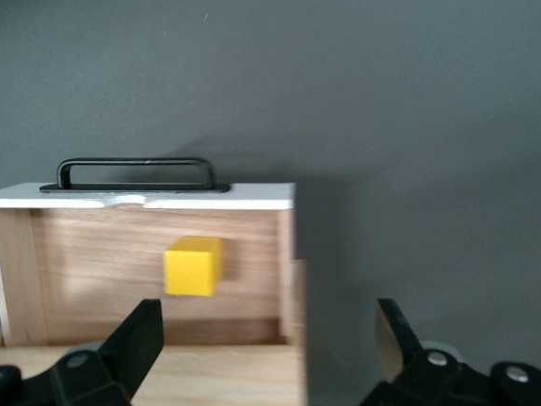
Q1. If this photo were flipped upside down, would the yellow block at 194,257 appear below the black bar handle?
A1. no

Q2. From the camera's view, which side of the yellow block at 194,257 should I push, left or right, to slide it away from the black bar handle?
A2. left

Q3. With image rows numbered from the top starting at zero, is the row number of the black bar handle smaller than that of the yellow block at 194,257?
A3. yes

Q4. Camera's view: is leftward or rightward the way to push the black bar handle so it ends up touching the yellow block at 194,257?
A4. rightward

